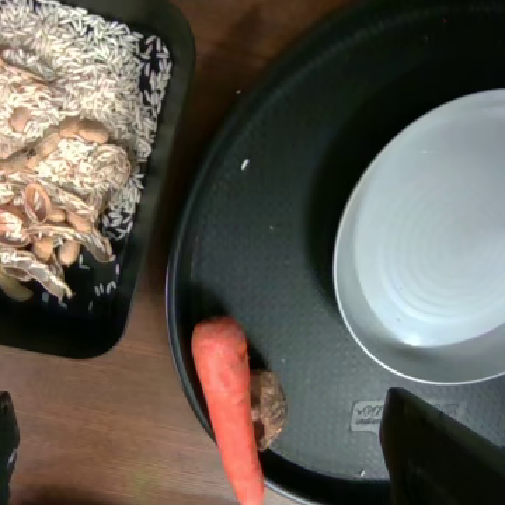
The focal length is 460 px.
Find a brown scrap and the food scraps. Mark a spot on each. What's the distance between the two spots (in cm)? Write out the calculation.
Brown scrap: pixel (271, 408), depth ~ 28.2 cm
Food scraps: pixel (20, 155), depth ~ 23.6 cm
Difference in the image plane ~ 20.1 cm
Depth difference = 28.2 - 23.6 = 4.6 cm
Distance = sqrt(difference in the image plane**2 + depth difference**2) = sqrt(20.1**2 + 4.6**2) = 20.6 cm
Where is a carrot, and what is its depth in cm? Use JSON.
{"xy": [227, 407], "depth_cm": 26.9}
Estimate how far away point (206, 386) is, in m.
0.270
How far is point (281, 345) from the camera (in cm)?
30.3
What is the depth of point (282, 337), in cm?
30.2
